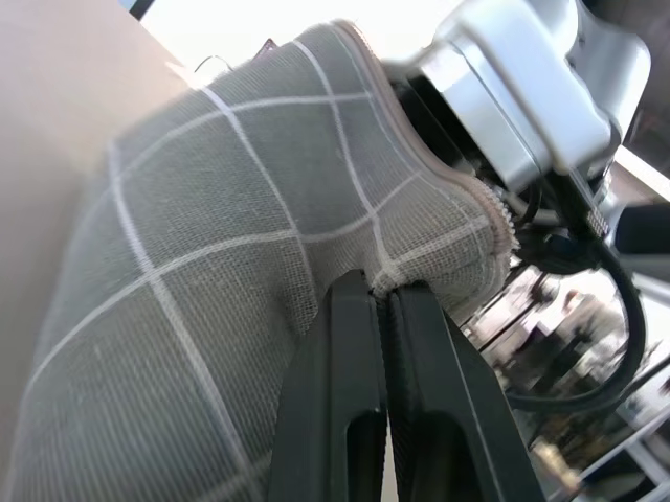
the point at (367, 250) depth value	9 centimeters
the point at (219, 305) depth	9 centimeters
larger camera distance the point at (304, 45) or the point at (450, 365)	the point at (304, 45)
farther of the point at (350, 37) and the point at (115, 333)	the point at (350, 37)
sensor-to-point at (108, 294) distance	9 centimeters
